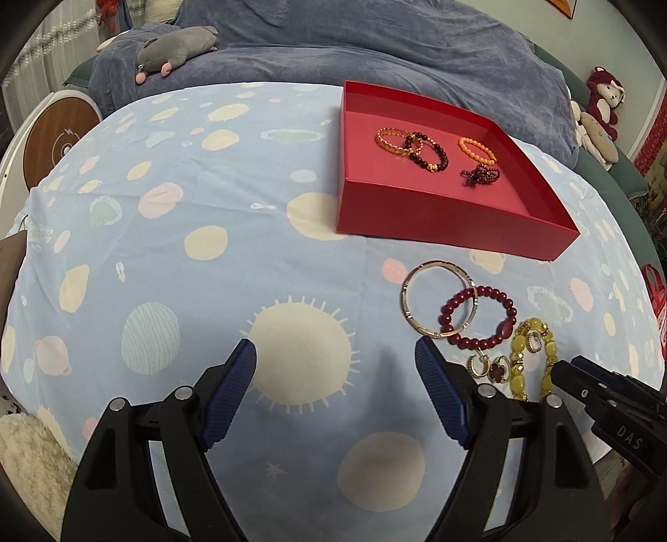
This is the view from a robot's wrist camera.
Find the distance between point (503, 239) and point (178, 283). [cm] 25.2
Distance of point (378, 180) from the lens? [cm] 22.8
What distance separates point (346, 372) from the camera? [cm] 13.6
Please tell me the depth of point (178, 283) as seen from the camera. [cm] 15.1
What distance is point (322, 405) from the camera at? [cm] 12.4
